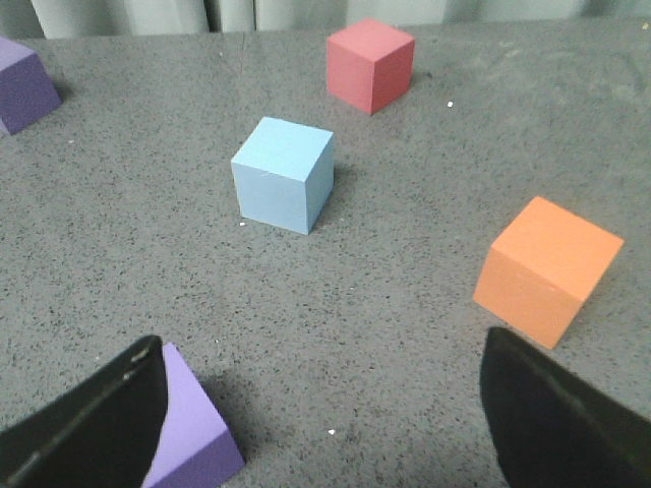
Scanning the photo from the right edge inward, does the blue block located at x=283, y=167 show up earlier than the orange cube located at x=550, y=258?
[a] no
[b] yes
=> [a] no
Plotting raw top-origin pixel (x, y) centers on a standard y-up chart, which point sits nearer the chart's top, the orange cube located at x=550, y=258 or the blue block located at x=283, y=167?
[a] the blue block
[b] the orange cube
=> [b] the orange cube
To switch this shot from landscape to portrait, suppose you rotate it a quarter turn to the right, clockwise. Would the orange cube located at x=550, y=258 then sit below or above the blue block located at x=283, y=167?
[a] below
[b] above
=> [a] below
